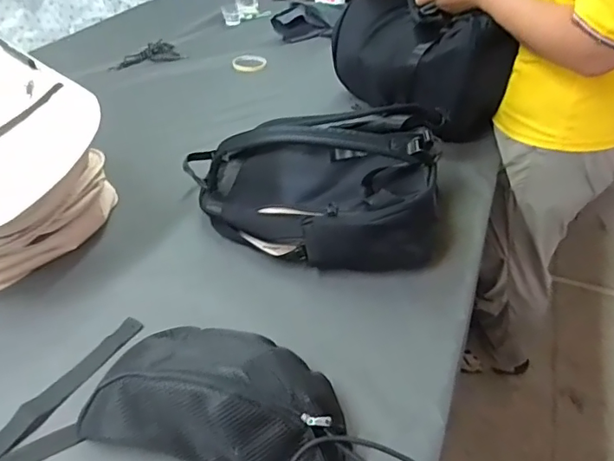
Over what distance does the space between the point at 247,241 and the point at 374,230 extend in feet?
0.691

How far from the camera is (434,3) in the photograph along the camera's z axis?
0.999 metres

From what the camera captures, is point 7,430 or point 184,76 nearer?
point 7,430

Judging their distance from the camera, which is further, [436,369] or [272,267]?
[272,267]

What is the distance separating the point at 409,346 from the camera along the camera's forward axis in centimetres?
63.4

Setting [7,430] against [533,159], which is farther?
[533,159]

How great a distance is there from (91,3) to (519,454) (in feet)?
6.391

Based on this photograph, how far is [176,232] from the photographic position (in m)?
0.806

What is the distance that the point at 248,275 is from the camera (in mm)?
738

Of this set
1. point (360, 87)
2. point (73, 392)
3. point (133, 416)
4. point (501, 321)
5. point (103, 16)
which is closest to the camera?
point (133, 416)

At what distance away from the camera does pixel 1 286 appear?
2.301 feet

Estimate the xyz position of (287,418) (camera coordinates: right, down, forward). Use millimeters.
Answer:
(-19, 177, 483)

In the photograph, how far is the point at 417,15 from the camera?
1018 millimetres

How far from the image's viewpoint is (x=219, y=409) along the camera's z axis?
0.481 m

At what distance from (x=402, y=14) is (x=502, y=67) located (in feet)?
0.753

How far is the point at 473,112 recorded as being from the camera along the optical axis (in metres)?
1.062

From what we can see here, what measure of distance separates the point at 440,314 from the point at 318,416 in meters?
0.250

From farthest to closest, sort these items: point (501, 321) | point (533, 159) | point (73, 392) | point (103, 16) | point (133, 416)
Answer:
1. point (103, 16)
2. point (501, 321)
3. point (533, 159)
4. point (73, 392)
5. point (133, 416)

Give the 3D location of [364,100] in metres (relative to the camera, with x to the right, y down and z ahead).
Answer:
(0.133, -0.303, 1.199)

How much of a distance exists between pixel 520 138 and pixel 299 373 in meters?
0.717

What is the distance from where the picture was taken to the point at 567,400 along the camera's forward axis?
1.445 metres

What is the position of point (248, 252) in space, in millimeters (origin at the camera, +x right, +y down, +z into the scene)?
(-88, 33, 762)

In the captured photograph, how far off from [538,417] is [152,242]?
115.8 cm
